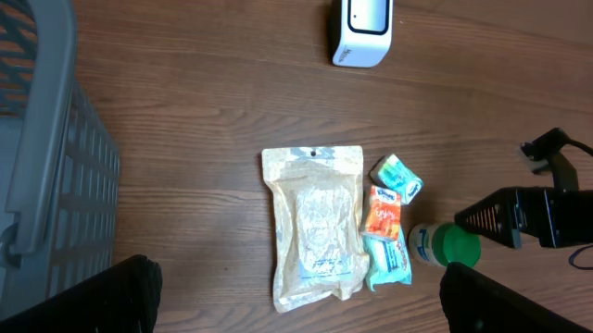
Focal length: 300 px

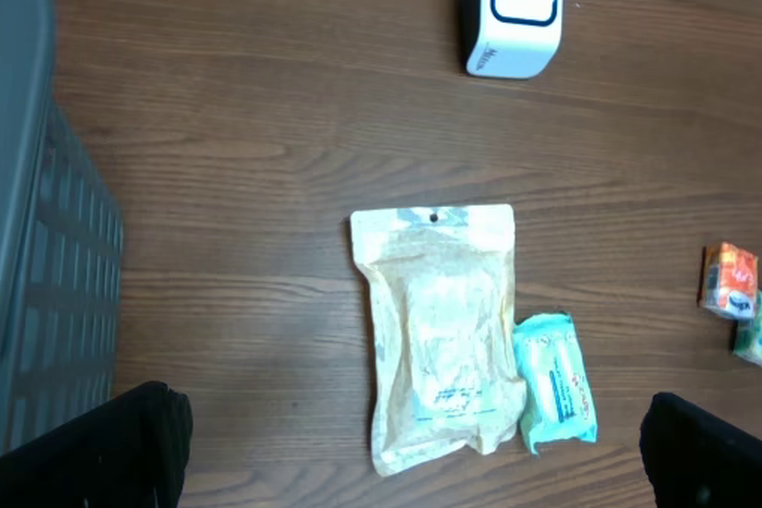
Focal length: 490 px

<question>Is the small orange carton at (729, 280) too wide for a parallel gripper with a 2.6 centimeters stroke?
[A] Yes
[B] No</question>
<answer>[A]</answer>
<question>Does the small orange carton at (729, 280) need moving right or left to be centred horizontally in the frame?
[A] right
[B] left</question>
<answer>[B]</answer>
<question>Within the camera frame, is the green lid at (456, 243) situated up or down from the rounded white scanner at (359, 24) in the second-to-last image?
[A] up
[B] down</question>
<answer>[B]</answer>
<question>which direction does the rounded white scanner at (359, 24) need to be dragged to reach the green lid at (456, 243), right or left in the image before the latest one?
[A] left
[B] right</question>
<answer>[B]</answer>
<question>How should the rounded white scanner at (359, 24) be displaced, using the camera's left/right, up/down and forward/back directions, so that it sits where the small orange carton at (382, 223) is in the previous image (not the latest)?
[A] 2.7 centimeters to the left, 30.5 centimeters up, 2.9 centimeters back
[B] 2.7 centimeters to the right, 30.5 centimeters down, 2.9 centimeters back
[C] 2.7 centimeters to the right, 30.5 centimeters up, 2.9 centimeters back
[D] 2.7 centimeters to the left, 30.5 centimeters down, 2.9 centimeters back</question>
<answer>[B]</answer>
